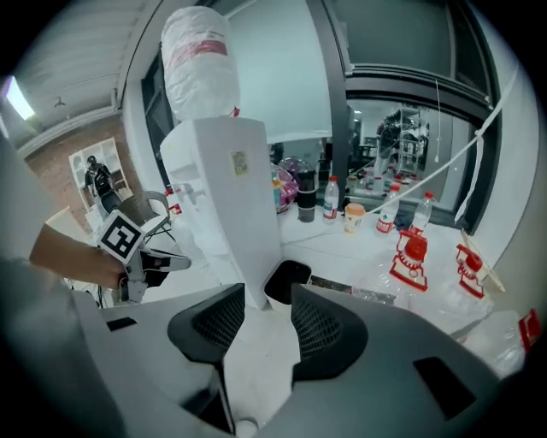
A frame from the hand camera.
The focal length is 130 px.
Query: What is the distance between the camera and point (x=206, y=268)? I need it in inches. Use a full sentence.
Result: In camera coordinates, point (x=206, y=268) has a depth of 38.1 inches.
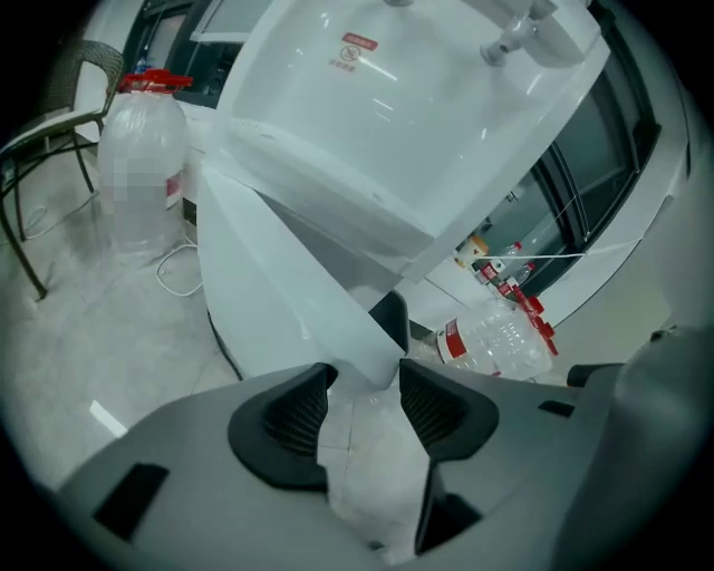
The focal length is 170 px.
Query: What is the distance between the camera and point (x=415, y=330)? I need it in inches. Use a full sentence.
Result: In camera coordinates, point (x=415, y=330) has a depth of 26.2 inches.
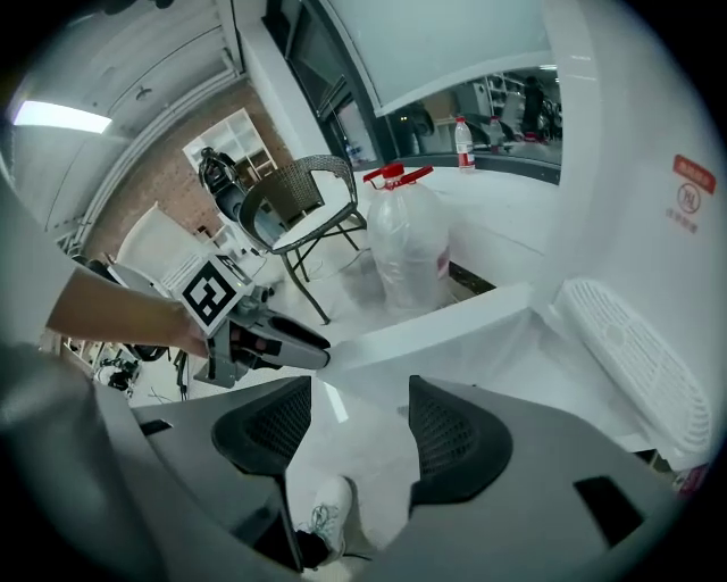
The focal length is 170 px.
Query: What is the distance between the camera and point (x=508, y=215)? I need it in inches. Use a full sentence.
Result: In camera coordinates, point (x=508, y=215) has a depth of 14.8 inches.
